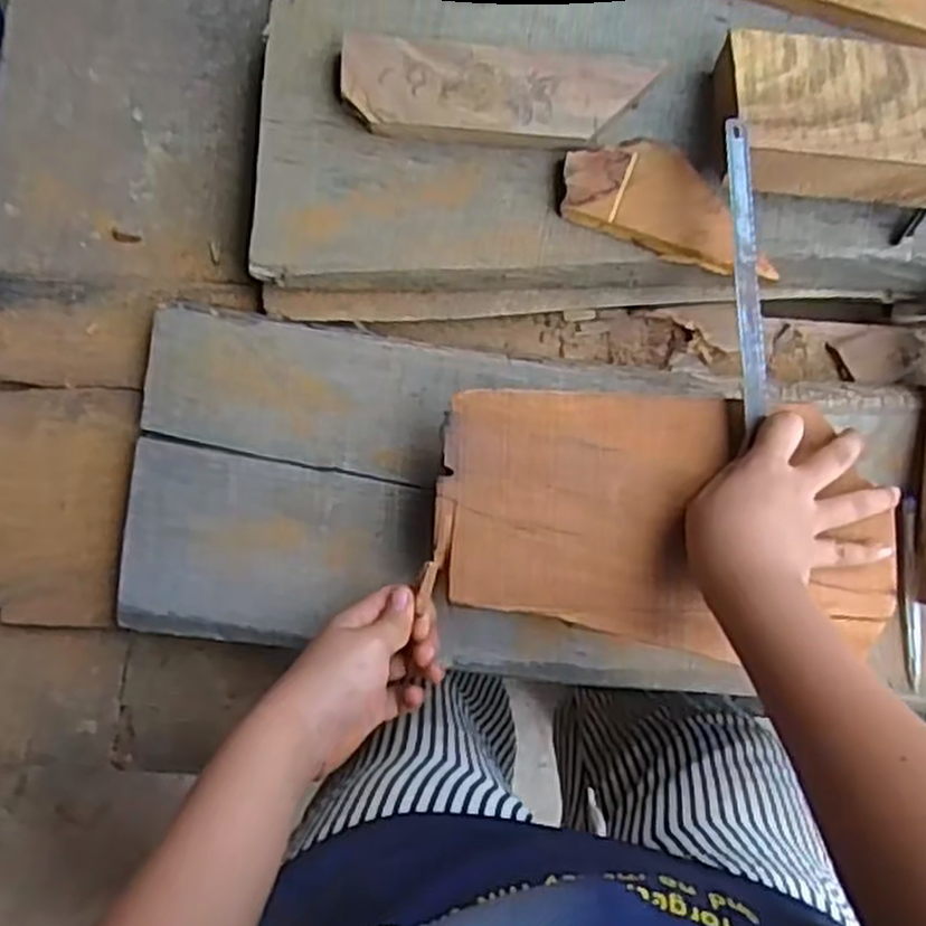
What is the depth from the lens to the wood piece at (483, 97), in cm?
58.5
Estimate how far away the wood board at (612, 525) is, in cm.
54.8
